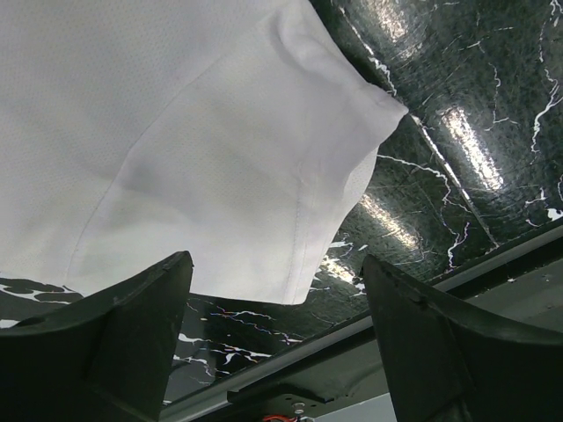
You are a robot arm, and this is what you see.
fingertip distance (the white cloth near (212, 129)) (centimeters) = 6.0
